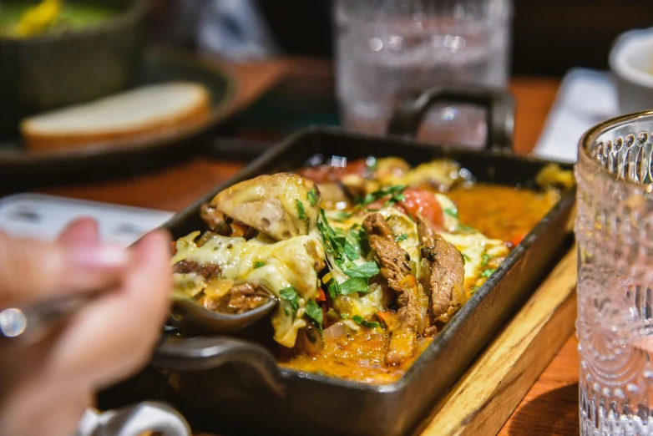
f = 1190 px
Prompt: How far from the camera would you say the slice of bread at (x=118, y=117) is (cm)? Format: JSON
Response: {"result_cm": 75}

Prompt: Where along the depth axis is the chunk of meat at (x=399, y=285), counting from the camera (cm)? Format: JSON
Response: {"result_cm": 45}

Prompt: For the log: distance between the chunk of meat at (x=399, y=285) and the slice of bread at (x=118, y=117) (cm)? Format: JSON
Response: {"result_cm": 35}

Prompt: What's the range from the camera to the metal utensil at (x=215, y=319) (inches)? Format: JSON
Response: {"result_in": 16}

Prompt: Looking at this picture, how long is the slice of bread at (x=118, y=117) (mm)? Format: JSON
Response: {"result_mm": 119}

